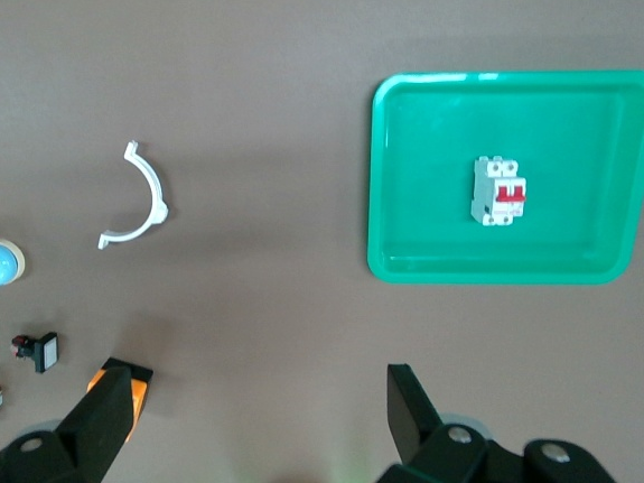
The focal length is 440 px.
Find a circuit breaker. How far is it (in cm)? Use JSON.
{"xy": [498, 193], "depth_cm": 49.1}
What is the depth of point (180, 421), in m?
0.671
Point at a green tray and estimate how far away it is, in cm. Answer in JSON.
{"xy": [398, 169], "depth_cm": 55.8}
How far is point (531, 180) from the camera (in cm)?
55.3
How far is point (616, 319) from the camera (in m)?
0.593
